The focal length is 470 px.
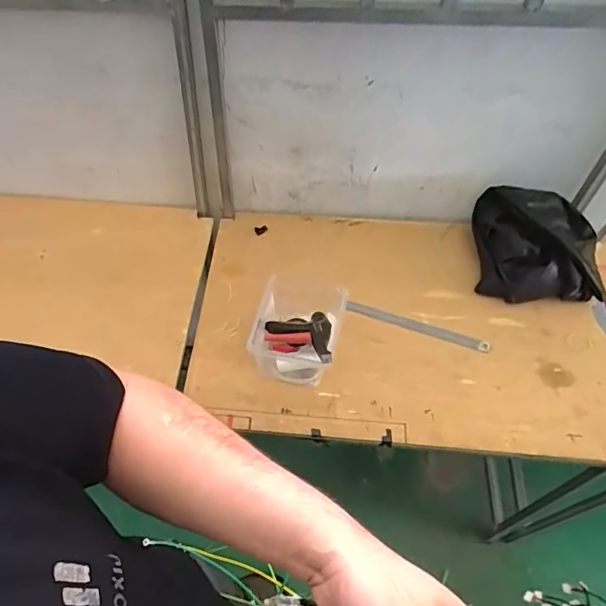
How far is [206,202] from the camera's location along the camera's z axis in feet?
4.201

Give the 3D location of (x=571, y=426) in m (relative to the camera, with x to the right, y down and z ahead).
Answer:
(0.505, 0.239, 0.934)

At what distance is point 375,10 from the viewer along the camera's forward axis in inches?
36.27

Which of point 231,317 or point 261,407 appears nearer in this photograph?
point 261,407

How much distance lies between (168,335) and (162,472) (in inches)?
27.78

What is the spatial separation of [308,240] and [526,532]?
1.004 meters

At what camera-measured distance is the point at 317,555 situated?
0.300 m

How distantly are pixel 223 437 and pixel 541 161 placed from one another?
108.9cm

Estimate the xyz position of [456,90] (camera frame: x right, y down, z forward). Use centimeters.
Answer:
(30.6, -42.8, 104.8)

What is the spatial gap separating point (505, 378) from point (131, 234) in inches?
34.94

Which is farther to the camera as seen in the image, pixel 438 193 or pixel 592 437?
pixel 438 193

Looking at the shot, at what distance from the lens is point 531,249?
1058 mm

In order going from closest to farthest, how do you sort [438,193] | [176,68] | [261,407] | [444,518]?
[261,407] < [176,68] < [438,193] < [444,518]

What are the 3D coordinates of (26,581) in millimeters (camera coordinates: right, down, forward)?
(-123, 124, 190)

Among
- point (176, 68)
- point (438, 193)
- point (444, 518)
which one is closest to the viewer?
point (176, 68)

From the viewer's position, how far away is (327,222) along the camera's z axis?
1.252 metres

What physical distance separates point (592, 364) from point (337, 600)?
0.926 metres

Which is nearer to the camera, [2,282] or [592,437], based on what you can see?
[592,437]

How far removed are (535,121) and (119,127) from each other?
911 mm

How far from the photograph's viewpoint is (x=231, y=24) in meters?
0.938

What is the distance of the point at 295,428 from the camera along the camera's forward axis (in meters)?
0.893

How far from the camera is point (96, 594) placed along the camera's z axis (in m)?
0.216

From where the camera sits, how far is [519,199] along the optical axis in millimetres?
1098
